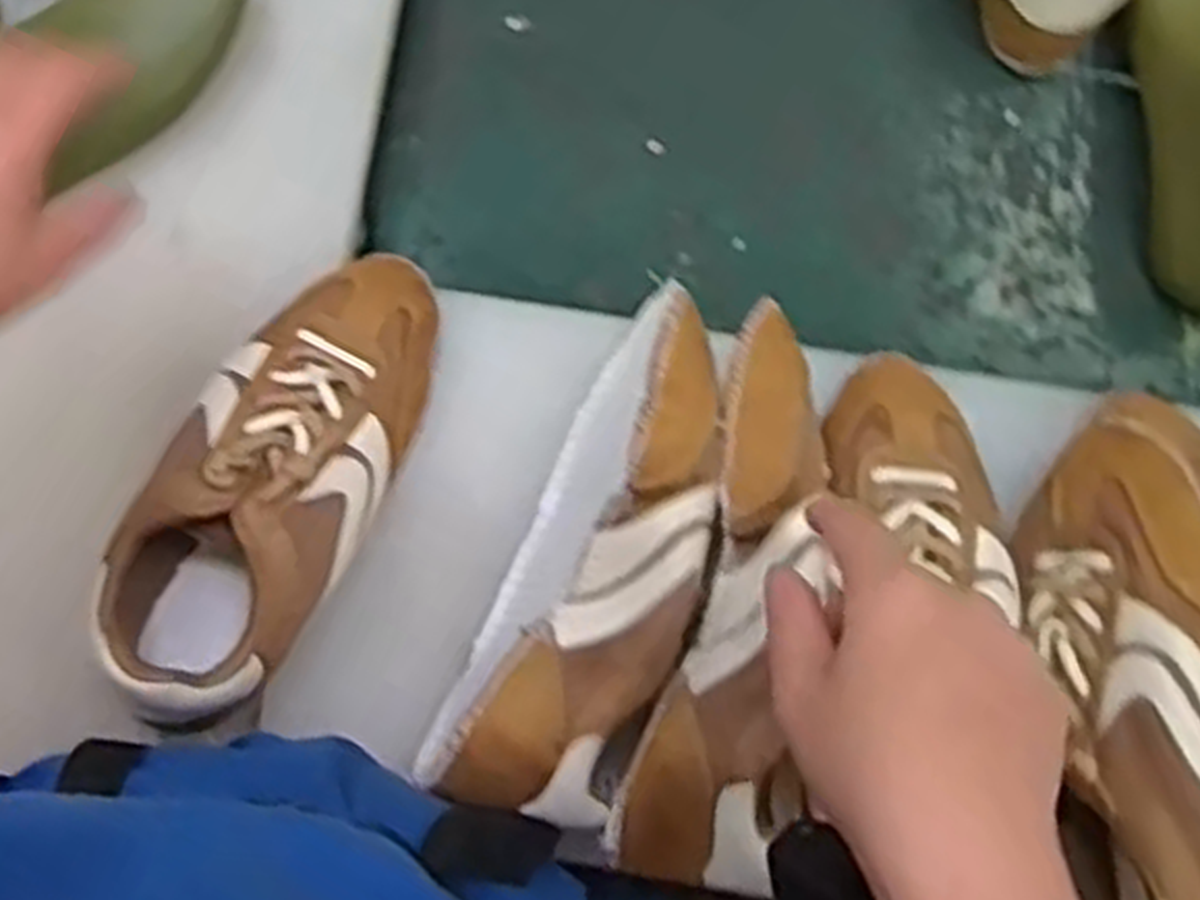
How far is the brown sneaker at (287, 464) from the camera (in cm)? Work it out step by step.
Opposite edges: (413, 263), (134, 713)
Real span across the line of sight ≈ 23.3 cm
Span in pixels = √((413 − 134)² + (713 − 263)²) = 529 px
Focal length ≈ 1290 px
Distance from the camera = focal length × real span ÷ span in pixels = 1290 × 23.3 ÷ 529 = 56.8 cm
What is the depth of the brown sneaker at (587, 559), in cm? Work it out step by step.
Opposite edges: (687, 292), (450, 799)
Real span across the line of sight ≈ 23.4 cm
Span in pixels = √((687 − 450)² + (799 − 292)²) = 560 px
Distance from the camera = focal length × real span ÷ span in pixels = 1290 × 23.4 ÷ 560 = 53.9 cm
